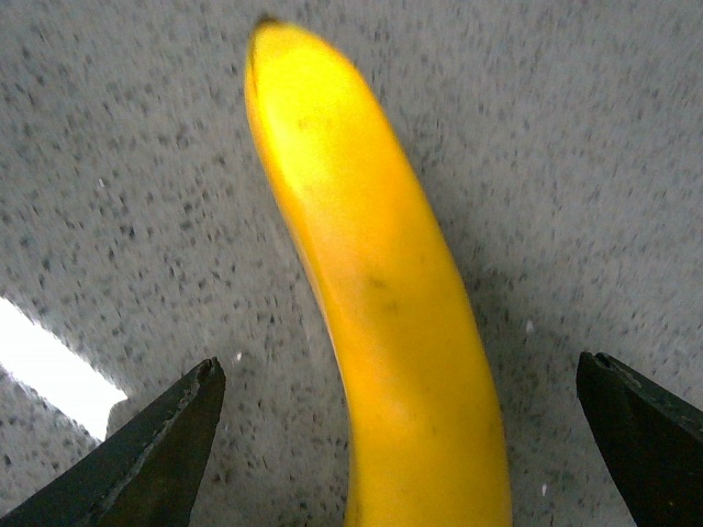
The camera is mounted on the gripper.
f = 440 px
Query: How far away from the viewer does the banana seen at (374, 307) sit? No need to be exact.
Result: 9 centimetres
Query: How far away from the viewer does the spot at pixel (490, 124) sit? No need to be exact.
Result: 14 centimetres
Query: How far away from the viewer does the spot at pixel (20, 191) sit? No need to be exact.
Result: 11 centimetres
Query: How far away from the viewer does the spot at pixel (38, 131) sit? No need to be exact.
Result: 12 centimetres
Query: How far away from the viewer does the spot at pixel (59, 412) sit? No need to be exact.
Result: 11 centimetres
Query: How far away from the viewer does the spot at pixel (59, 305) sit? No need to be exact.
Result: 11 centimetres
